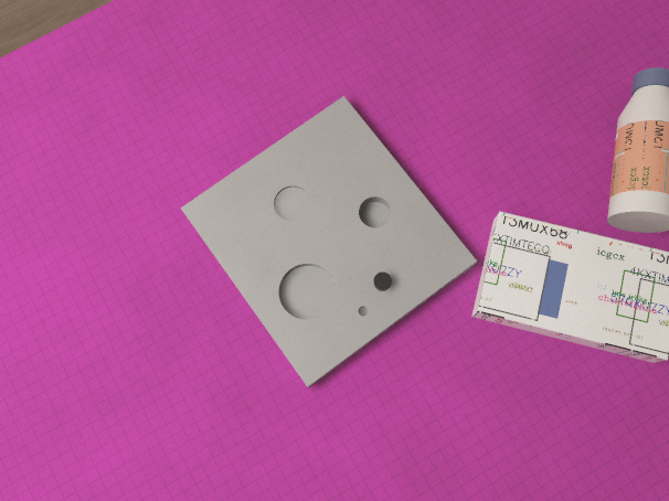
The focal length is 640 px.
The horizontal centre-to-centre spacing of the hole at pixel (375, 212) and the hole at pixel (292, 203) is 6.1 cm.
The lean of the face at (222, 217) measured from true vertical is 90°.
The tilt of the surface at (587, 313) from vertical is 90°.
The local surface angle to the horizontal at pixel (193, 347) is 0°.
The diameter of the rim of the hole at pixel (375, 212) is 2.4 cm.
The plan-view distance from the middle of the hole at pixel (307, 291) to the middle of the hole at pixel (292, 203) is 6.6 cm.
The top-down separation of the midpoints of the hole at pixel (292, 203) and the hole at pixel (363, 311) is 9.5 cm.
